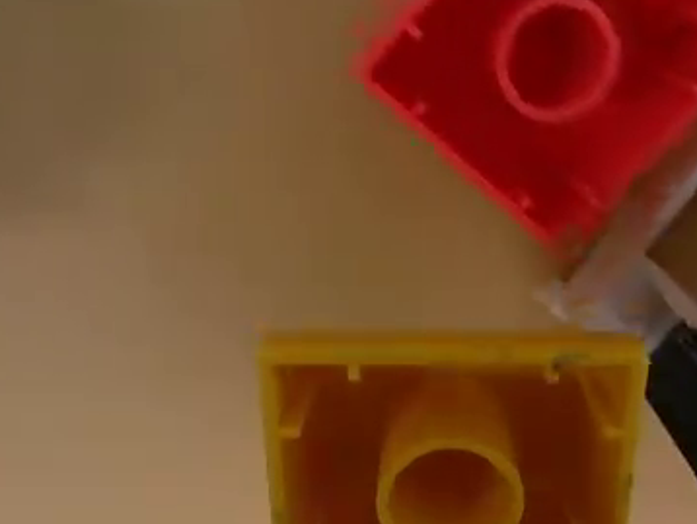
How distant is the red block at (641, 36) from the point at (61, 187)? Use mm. 79 mm
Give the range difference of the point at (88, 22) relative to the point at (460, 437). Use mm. 40 mm
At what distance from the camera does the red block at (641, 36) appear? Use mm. 84 mm
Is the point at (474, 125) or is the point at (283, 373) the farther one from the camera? The point at (474, 125)
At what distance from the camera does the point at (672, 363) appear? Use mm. 94 mm
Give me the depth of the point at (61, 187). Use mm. 111 mm
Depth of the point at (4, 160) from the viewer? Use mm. 110 mm
